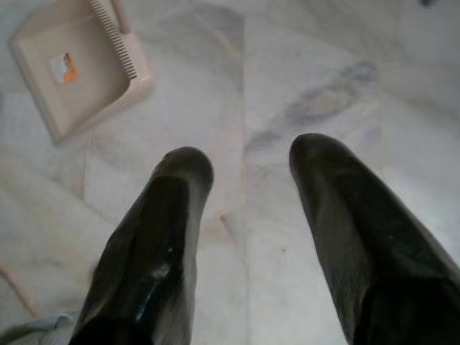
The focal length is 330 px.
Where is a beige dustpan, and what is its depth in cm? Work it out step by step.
Position in the image: (77, 49)
Endpoints: (56, 1), (109, 114)
Span in pixels = √((109 - 56)² + (114 - 1)²) = 125 px
Actual span ≈ 27.0 cm
Distance = focal length · actual span / span in pixels = 330 · 27.0 / 125 = 71.3 cm
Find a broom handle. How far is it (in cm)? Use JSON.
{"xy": [118, 5], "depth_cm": 53.3}
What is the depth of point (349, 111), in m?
0.767
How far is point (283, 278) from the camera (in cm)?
66.5
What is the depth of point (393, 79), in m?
0.816
